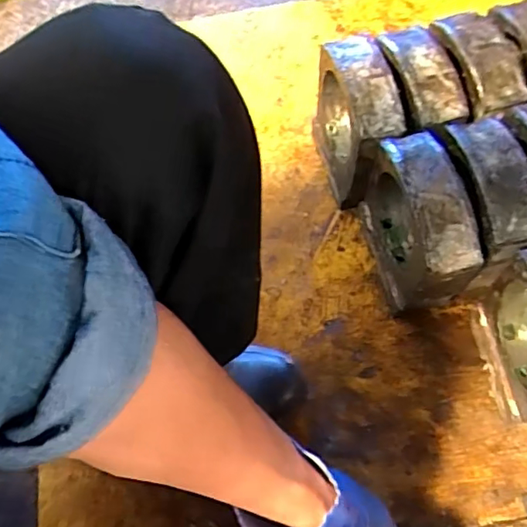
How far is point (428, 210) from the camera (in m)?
0.612
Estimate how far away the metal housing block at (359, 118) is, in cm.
69.2
